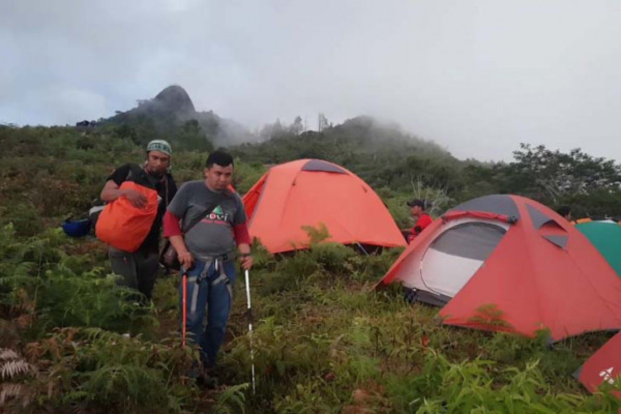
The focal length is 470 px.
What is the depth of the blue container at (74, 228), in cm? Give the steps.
Edge pixels: (62, 229), (91, 227)
Actual size ≈ 26.0 cm
Size in the image = √((91 − 62)² + (229 − 227)²) = 29 px
Depth = focal length × actual size / size in the image = 470 × 26.0 / 29 = 421.4 cm
